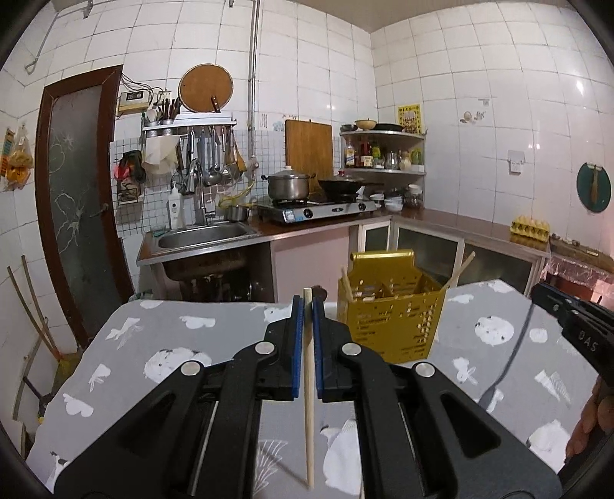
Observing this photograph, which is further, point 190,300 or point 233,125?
point 190,300

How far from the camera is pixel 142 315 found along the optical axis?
0.417 meters

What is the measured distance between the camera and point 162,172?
1103 millimetres

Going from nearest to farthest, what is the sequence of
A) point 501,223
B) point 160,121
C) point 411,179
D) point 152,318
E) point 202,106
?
point 152,318 → point 160,121 → point 202,106 → point 501,223 → point 411,179

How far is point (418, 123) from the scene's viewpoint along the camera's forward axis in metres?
1.758

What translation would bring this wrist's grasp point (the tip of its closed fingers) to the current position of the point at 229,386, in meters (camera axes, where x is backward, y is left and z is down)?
(0.075, 0.022, 0.005)

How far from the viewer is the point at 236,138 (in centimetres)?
142.5

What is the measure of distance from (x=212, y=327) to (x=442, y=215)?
1724mm

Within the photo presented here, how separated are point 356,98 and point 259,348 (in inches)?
92.98

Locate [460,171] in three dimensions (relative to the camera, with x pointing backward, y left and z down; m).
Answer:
(-1.559, -1.240, -0.588)

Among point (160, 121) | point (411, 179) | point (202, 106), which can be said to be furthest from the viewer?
point (411, 179)

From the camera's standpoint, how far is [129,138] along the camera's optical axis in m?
1.022

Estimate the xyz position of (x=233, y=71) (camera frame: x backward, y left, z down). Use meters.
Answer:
(-1.263, 0.508, -1.197)

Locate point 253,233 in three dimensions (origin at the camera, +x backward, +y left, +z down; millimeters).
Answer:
(-1131, 259, -56)

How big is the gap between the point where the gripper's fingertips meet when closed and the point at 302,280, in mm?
1205

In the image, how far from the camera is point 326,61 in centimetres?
163.2

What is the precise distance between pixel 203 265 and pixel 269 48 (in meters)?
1.637

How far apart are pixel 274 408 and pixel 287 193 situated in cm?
117.8

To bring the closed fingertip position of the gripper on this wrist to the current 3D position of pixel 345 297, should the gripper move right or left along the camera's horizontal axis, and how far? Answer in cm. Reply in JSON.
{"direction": "right", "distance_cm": 5.1}

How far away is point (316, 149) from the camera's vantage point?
5.796ft

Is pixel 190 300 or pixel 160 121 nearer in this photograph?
pixel 160 121

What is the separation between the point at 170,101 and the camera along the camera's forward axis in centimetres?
103.4

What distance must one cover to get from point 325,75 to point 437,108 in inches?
39.52

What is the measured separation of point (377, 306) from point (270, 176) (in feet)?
3.822

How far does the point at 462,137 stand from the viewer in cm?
145.6

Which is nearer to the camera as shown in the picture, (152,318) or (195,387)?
(195,387)

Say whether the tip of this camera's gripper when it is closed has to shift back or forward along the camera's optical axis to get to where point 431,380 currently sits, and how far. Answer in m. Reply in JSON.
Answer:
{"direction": "back", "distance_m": 0.076}
